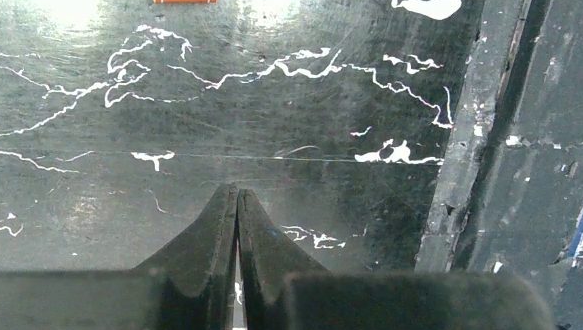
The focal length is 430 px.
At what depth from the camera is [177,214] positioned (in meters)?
0.181

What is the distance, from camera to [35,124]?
0.492 ft

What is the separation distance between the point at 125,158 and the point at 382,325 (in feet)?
0.497

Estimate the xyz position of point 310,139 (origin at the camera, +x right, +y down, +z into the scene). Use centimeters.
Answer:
(0.8, -1.1, 18.5)

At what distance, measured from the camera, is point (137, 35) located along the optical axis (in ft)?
0.489

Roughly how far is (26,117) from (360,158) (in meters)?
0.137

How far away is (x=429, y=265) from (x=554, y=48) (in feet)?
0.403

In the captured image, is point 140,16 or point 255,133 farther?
point 255,133

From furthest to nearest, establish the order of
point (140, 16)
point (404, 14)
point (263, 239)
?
point (404, 14) → point (140, 16) → point (263, 239)

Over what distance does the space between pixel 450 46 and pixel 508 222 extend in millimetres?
108

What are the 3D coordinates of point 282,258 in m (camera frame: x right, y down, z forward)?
(-0.002, 0.018, 0.085)

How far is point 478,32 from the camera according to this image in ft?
0.643

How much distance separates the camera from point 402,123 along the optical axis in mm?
196

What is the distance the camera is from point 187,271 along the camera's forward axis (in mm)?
76

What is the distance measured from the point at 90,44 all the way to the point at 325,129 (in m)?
0.099

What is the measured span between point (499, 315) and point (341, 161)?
161mm

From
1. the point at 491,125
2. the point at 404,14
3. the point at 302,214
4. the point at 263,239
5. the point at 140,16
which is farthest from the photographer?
the point at 491,125

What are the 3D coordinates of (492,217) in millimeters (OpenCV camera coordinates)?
(104, 27, 239)

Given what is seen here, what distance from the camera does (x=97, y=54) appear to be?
0.147m

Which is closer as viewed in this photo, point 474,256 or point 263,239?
point 263,239

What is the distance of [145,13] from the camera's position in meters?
0.147

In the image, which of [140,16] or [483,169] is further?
[483,169]

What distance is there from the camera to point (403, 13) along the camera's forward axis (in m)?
0.176
